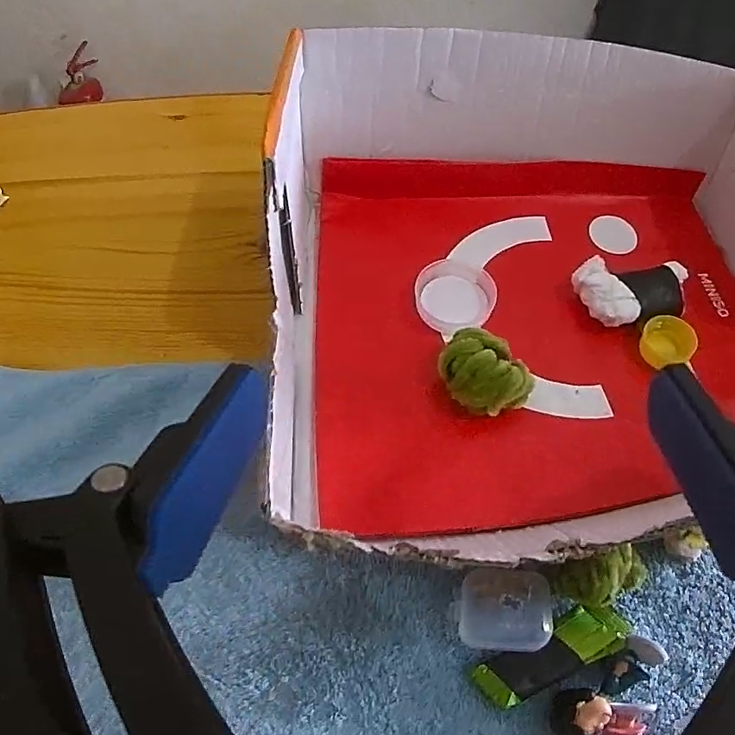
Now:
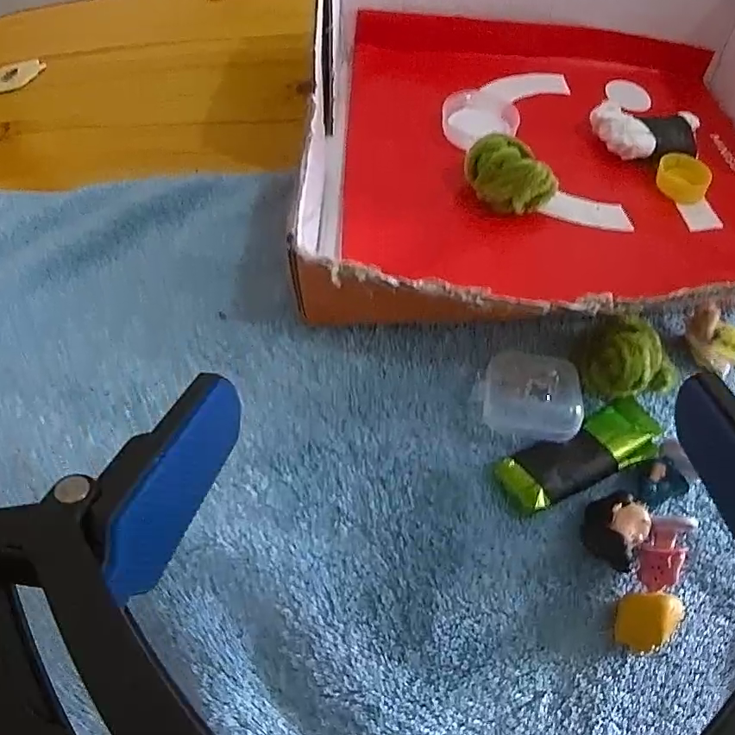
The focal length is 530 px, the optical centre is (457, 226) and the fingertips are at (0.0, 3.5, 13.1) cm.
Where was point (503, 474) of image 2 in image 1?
[478, 678]
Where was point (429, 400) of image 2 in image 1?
[409, 612]
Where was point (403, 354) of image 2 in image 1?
[383, 568]
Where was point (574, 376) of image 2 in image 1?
[546, 587]
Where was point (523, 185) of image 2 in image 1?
[497, 395]
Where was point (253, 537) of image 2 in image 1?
[260, 729]
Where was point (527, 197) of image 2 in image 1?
[502, 406]
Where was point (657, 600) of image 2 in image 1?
out of view
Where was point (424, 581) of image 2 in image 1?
out of view
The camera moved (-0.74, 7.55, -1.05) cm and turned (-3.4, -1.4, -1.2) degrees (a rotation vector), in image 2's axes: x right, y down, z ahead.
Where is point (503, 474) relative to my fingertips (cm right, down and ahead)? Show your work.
Match in image 1: (478, 678)
Lens distortion: too large to triangulate
Estimated depth ≈ 16.2 cm
Right of the camera ≈ 1.5 cm
Down from the camera ≈ 8.2 cm
Offset = (right, down, depth) − fingertips = (1.5, 8.2, 16.2) − (0.0, 3.5, 13.1) = (1.5, 4.7, 3.1) cm
Is that point where the fingertips would close? no
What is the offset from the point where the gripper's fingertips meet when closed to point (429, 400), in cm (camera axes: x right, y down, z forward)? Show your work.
Match in image 1: (409, 612)
Lens distortion: too large to triangulate
Estimated depth ≈ 18.4 cm
Right of the camera ≈ -1.0 cm
Down from the camera ≈ 6.3 cm
Offset = (right, down, depth) − fingertips = (-1.0, 6.3, 18.4) − (0.0, 3.5, 13.1) = (-1.0, 2.8, 5.3) cm
Is that point where the fingertips would close? no
